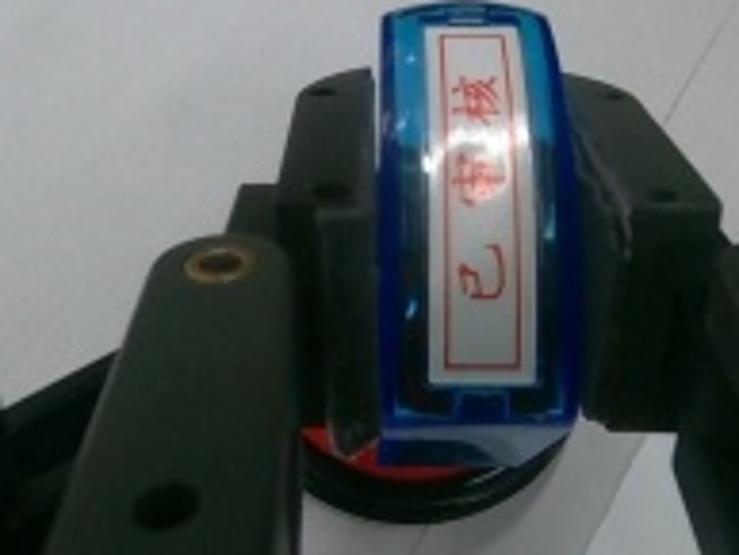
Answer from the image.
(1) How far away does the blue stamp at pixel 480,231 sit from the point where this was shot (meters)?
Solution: ~0.096 m
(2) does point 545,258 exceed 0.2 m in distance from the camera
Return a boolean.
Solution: false
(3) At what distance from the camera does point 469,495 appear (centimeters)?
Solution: ~14.7 cm
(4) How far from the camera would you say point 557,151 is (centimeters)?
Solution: ~9.7 cm
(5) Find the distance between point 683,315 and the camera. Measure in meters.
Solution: ~0.087 m
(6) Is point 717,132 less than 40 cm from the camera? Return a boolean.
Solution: true
